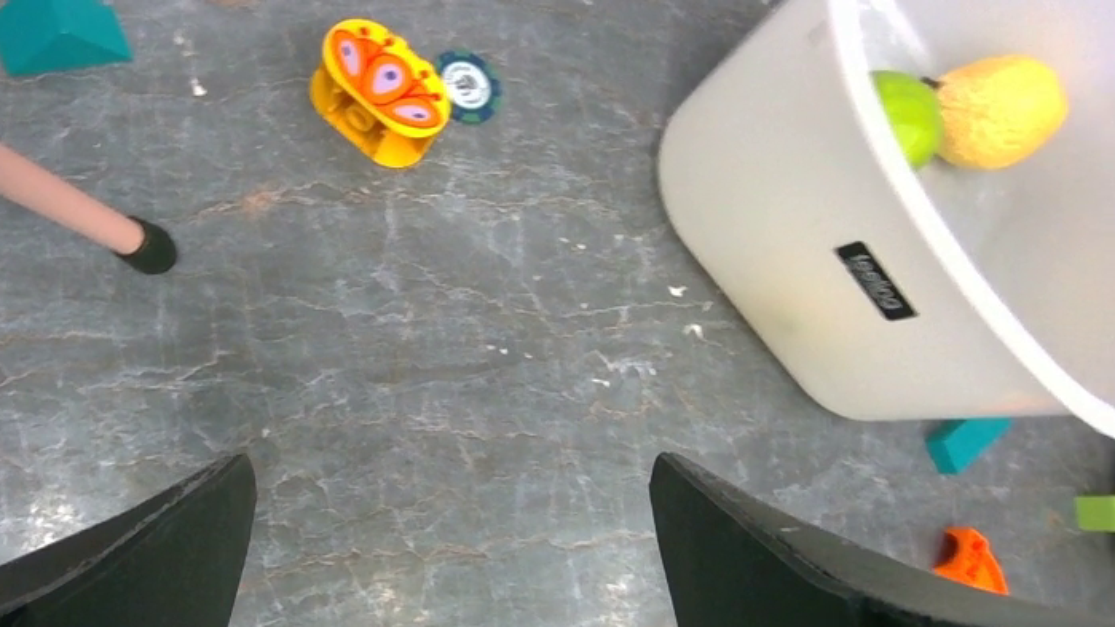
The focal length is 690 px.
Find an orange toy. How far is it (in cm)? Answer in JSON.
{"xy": [377, 88], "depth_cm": 30.5}
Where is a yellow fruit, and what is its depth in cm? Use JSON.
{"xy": [1000, 96], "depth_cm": 44.1}
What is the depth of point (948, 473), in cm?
45.1
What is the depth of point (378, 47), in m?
0.309
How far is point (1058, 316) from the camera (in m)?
0.386
